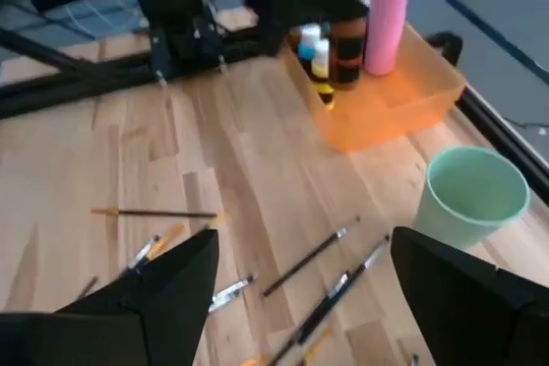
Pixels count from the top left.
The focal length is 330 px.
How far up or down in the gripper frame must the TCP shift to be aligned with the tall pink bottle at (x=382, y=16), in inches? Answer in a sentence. The up/down move of the end effector in its own frame that lines it up with the tall pink bottle at (x=382, y=16) is 4.4 inches up.
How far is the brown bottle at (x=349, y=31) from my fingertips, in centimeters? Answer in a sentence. The separation between the fingertips and the brown bottle at (x=349, y=31) measures 37.7 centimeters.
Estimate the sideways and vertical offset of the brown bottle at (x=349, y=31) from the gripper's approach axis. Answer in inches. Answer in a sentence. To line the gripper up with the brown bottle at (x=349, y=31) in its own frame, it should move 3.0 inches to the right and 3.5 inches up.
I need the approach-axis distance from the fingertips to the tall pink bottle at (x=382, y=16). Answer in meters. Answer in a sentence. The remaining forward travel before the fingers are even with the tall pink bottle at (x=382, y=16) is 0.413 meters.
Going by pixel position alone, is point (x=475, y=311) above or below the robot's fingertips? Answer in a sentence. Point (x=475, y=311) appears below the robot's fingertips in the photo.
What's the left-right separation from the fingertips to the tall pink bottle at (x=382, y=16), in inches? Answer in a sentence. To be in line with the tall pink bottle at (x=382, y=16), the fingertips should slide 5.2 inches to the right.
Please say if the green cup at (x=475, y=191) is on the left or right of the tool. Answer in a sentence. Aligning the TCP with the green cup at (x=475, y=191) requires a shift to the right.
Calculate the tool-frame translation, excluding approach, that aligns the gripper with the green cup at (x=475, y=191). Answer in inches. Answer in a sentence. The in-plane displacement from the gripper axis to the green cup at (x=475, y=191) amounts to 7.2 inches to the right and 2.7 inches down.
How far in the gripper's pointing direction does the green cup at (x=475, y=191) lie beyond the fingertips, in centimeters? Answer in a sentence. The approach-axis offset between the TCP and the green cup at (x=475, y=191) is 20.6 centimeters.
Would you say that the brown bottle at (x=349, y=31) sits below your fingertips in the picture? No.
